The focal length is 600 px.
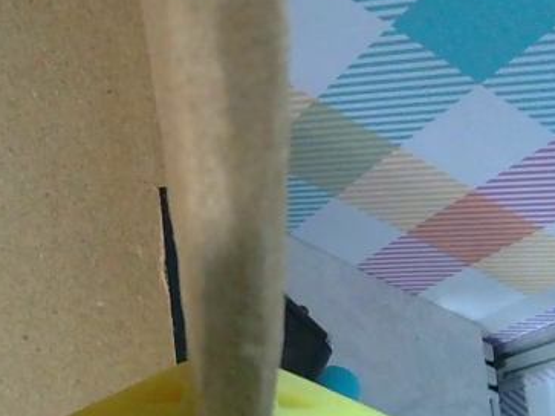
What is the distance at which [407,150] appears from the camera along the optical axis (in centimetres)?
52.4

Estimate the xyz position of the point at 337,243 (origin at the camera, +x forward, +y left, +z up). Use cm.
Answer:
(64.0, -6.1, -3.7)

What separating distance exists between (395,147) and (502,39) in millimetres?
128

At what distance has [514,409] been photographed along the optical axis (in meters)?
0.732

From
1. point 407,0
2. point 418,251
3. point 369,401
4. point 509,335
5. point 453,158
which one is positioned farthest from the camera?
point 509,335

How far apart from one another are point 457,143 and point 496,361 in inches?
14.38

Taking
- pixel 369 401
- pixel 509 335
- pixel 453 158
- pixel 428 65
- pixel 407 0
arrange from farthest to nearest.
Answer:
1. pixel 509 335
2. pixel 369 401
3. pixel 453 158
4. pixel 428 65
5. pixel 407 0

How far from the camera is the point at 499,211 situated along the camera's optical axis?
0.576 meters

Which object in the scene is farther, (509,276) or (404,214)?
(509,276)

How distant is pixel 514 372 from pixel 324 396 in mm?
745

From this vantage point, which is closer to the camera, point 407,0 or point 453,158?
point 407,0

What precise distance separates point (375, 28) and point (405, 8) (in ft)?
0.083

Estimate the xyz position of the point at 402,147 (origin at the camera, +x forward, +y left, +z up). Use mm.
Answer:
(521, -106, 52)

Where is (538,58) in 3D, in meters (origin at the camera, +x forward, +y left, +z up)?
(0.438, -0.185, 0.107)

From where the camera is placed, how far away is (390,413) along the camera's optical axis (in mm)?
600

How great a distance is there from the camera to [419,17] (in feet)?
1.376

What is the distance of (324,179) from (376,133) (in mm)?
74

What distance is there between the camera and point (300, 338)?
0.493m

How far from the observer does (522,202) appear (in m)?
0.563

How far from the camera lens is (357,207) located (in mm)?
589

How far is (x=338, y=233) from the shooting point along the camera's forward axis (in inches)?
24.63

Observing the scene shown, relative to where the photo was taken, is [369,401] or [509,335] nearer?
[369,401]

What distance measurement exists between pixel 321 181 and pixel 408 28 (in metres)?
0.179
